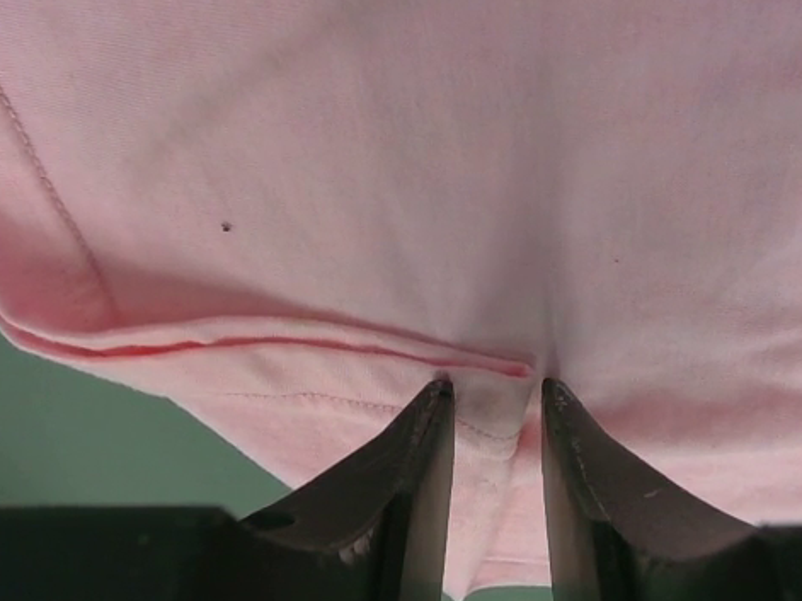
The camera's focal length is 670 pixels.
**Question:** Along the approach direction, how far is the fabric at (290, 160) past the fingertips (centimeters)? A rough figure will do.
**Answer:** 2

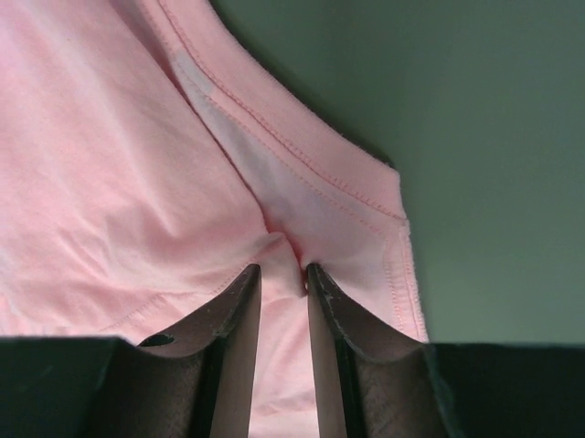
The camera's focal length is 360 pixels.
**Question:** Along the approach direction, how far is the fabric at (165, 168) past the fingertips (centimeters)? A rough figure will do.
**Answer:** 2

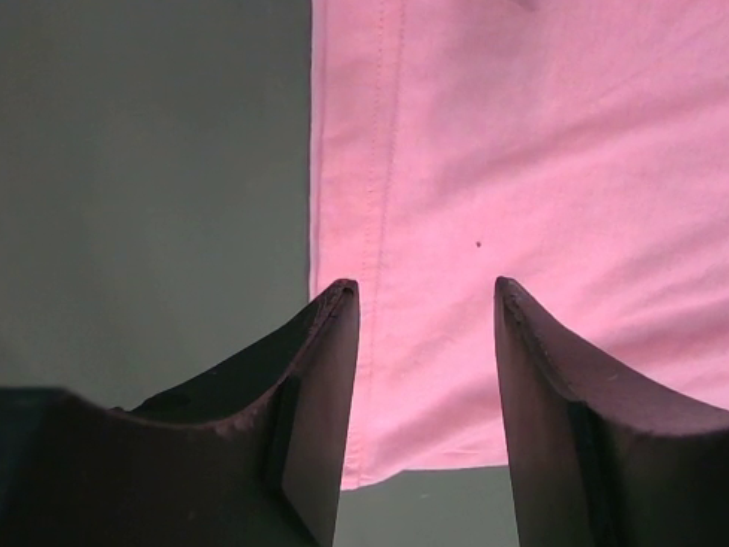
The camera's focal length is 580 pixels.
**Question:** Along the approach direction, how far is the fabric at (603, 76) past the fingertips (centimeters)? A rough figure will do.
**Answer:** 7

